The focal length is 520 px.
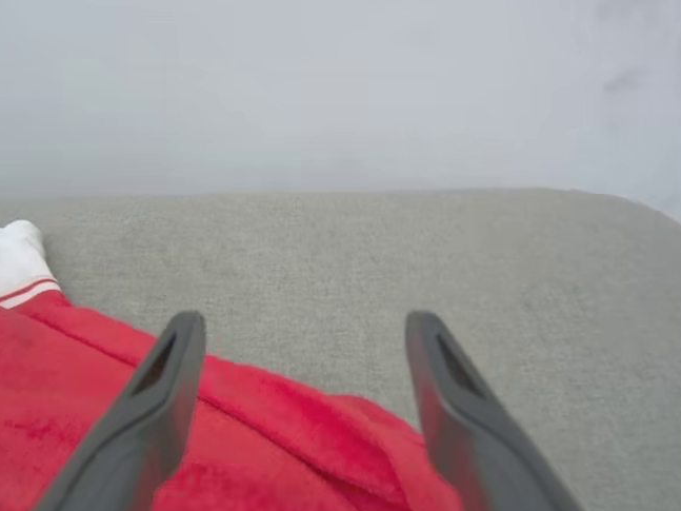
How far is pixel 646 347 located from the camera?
0.917 ft

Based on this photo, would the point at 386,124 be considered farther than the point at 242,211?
Yes

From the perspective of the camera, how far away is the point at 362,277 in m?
0.31

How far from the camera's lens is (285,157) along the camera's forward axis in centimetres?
55.6

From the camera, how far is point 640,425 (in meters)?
0.24

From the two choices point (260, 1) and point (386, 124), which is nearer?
point (260, 1)

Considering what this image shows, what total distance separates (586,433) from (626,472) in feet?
0.07

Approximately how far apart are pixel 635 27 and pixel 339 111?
0.29 metres

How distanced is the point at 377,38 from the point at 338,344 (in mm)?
343

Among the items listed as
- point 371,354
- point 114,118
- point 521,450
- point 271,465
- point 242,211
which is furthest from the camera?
point 114,118

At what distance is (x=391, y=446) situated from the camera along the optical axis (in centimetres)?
17.7

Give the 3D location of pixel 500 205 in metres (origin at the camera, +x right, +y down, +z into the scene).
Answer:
(0.116, -0.036, 0.392)

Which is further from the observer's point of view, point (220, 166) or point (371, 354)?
point (220, 166)

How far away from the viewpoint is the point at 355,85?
51.9 cm

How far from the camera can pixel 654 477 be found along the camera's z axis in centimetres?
21.7

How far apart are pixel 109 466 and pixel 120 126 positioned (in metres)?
0.51

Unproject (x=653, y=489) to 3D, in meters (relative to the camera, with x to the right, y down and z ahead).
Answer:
(0.129, 0.097, 0.212)

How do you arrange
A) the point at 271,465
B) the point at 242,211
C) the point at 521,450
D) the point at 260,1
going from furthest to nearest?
the point at 260,1, the point at 242,211, the point at 271,465, the point at 521,450

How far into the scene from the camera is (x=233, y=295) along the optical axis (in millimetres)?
283

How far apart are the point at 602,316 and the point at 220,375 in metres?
0.21

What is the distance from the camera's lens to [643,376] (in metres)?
0.26

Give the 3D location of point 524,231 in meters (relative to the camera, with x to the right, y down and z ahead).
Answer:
(0.125, -0.017, 0.364)

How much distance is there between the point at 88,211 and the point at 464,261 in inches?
10.53
